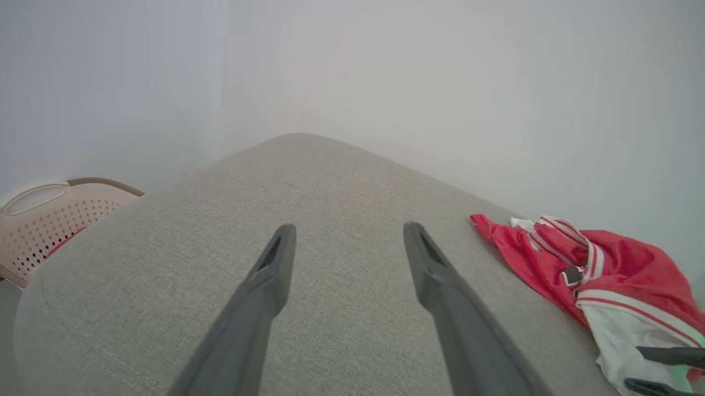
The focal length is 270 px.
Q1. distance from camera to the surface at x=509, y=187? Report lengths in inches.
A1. It's about 26.1 in away.

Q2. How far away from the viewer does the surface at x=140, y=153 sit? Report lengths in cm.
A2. It's 65.3 cm away.

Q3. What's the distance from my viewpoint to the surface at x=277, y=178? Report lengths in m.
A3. I'd say 0.370 m.

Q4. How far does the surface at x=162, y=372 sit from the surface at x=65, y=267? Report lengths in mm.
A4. roughly 129 mm

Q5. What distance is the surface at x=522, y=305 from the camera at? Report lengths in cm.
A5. The surface at x=522, y=305 sits about 28.1 cm away.

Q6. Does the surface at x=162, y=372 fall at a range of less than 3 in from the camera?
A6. no

